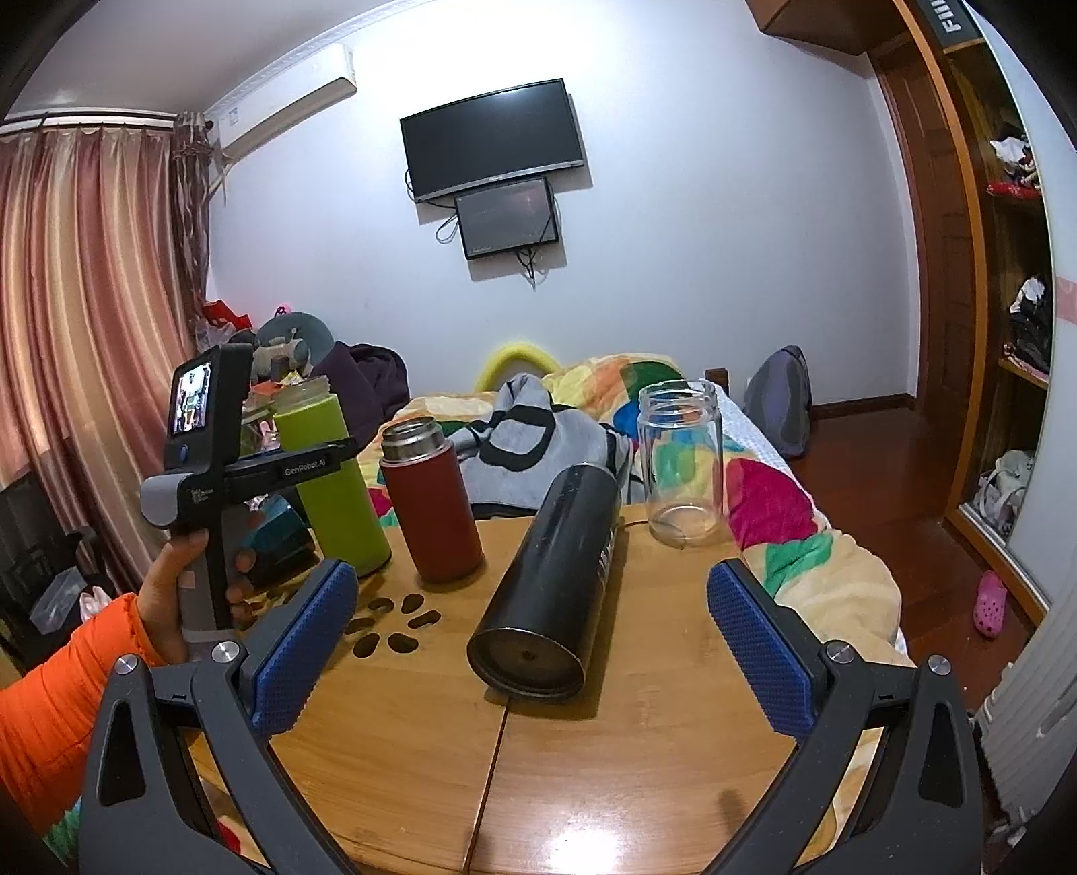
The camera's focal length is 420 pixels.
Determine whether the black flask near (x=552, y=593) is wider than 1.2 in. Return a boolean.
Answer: True
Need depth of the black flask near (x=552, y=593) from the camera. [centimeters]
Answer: Approx. 21.0 cm
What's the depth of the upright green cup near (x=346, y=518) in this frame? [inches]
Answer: Approx. 13.4 in
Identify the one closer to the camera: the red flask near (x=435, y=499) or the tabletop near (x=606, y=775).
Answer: The tabletop
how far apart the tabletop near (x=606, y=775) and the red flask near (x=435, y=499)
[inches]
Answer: Approx. 8.7 in
